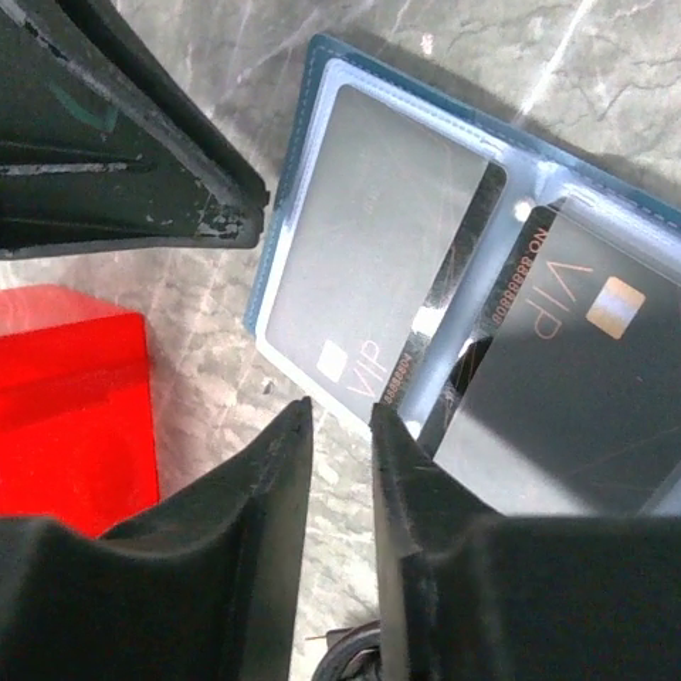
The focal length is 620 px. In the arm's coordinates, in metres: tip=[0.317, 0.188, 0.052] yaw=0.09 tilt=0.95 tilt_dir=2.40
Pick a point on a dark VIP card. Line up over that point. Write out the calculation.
Dark VIP card: pixel (609, 362)
Going straight down, the gripper lands at: (414, 388)
Error right in the image ≈ 0.053 m
Error up in the image ≈ 0.017 m
Image right, in the arm's axes = (cos(yaw), sin(yaw)) = (cos(0.09), sin(0.09)) = (0.996, 0.090)
Image up, in the arm's axes = (-sin(yaw), cos(yaw)) = (-0.090, 0.996)
Move = error right * image right + error up * image up = 0.053 * (0.996, 0.090) + 0.017 * (-0.090, 0.996) = (0.051, 0.022) m
Goal = tip + move = (0.317, 0.188) + (0.051, 0.022) = (0.368, 0.210) m
Distance to move = sqrt(0.051^2 + 0.022^2) = 0.056 m
Already lined up (within 0.02 m)? 0.056 >= 0.02, so no
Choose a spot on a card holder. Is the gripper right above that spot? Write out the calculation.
Card holder: pixel (403, 270)
Going straight down, the gripper lands at: (414, 388)
Error right in the image ≈ -0.003 m
Error up in the image ≈ 0.032 m
Image right, in the arm's axes = (cos(yaw), sin(yaw)) = (cos(0.09), sin(0.09)) = (0.996, 0.090)
Image up, in the arm's axes = (-sin(yaw), cos(yaw)) = (-0.090, 0.996)
Move = error right * image right + error up * image up = -0.003 * (0.996, 0.090) + 0.032 * (-0.090, 0.996) = (-0.006, 0.032) m
Goal = tip + move = (0.317, 0.188) + (-0.006, 0.032) = (0.311, 0.220) m
Distance to move = sqrt((-0.006)^2 + 0.032^2) = 0.033 m
Lined up (within 0.02 m)? 0.033 >= 0.02, so no
